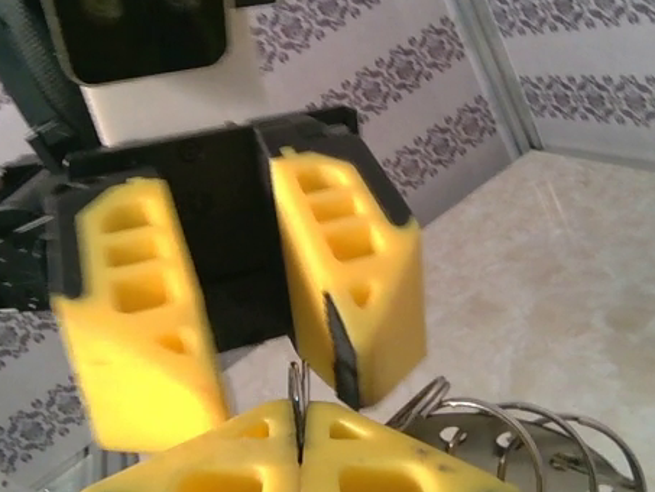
* **additional distance point [318, 161] beyond point [70, 258] (cm):** 2.8
* **more distant of point [177, 368] / point [427, 28]:** point [427, 28]
* **distance point [149, 190] to point [177, 368] (cm):** 5.3
* **point [590, 443] depth from viewpoint (cm):** 45.3
* **more remote of point [428, 181] and point [149, 190]:** point [428, 181]
* **measured distance point [427, 28] to point [590, 443] (cm):** 59.3
